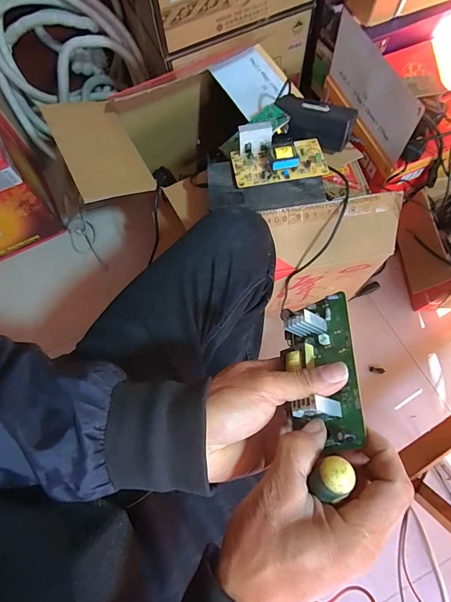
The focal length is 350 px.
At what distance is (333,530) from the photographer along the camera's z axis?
8.10 inches

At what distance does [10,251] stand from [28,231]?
3.47 inches

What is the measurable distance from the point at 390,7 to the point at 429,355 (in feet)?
2.51

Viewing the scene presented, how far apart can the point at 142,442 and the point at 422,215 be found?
74.7cm

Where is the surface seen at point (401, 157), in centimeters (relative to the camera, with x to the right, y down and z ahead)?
(33.8, -27.5, 67.4)

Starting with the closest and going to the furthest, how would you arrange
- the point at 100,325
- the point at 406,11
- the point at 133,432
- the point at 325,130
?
1. the point at 133,432
2. the point at 100,325
3. the point at 325,130
4. the point at 406,11

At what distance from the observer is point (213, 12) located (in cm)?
73.8

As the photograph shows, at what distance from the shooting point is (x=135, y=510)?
14.43 inches

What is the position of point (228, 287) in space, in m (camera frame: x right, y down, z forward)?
(0.004, -0.018, 0.468)

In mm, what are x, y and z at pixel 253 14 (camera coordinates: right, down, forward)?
(61, -633, 779)

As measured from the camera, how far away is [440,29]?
788 millimetres

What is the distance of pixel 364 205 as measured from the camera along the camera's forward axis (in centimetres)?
56.8

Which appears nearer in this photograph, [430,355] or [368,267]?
[368,267]

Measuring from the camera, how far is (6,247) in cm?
94.5

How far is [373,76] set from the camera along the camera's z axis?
68.2 cm

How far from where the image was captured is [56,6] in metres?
0.90

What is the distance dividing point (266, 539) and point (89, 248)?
3.034 feet

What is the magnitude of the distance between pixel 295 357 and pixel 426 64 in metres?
0.89

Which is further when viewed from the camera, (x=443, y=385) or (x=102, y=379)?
(x=443, y=385)

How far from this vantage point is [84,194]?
629 millimetres

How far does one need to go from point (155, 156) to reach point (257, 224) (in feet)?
1.91

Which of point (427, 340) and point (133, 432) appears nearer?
point (133, 432)

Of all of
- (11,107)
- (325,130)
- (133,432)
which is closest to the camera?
(133,432)
